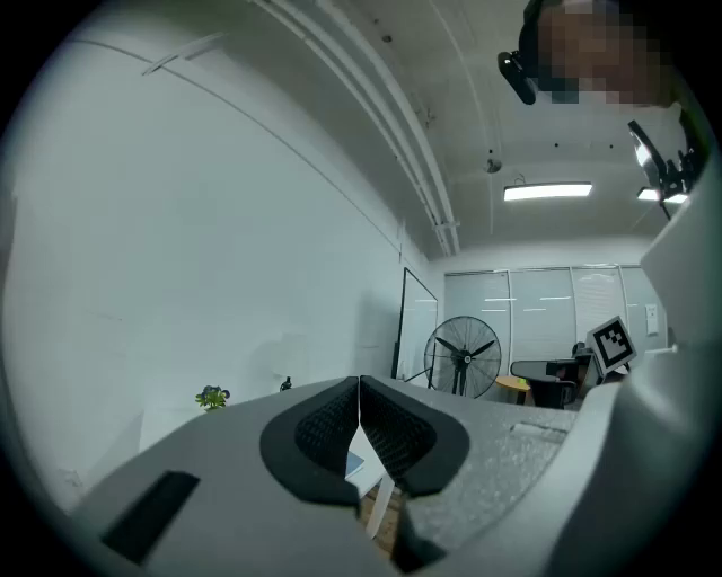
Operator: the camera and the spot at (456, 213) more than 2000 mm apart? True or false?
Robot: True.
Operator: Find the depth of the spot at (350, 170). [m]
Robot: From the viewpoint of this photo, the spot at (350, 170) is 1.376 m away.
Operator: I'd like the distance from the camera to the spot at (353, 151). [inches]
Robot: The camera sees the spot at (353, 151) at a depth of 55.9 in.
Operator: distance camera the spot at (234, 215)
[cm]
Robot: The range from the camera to the spot at (234, 215) is 61.6 cm.
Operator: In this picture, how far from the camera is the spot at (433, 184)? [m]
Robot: From the lens, the spot at (433, 184) is about 1.760 m away.
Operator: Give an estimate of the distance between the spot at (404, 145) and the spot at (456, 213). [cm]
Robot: As the crow flies, the spot at (404, 145) to the spot at (456, 213) is 235.5 cm.
